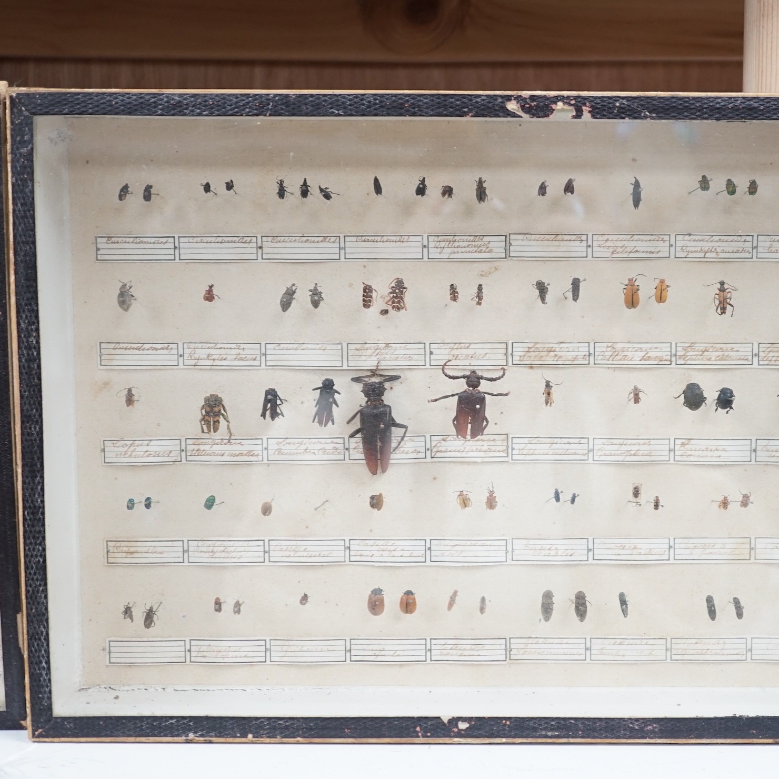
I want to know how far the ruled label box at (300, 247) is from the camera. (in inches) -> 18.6
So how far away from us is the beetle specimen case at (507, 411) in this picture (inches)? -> 18.9
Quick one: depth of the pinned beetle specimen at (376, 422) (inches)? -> 18.7
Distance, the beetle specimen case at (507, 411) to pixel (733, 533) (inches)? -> 4.3
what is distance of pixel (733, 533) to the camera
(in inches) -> 19.0
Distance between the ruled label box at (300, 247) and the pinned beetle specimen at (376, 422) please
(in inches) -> 3.1
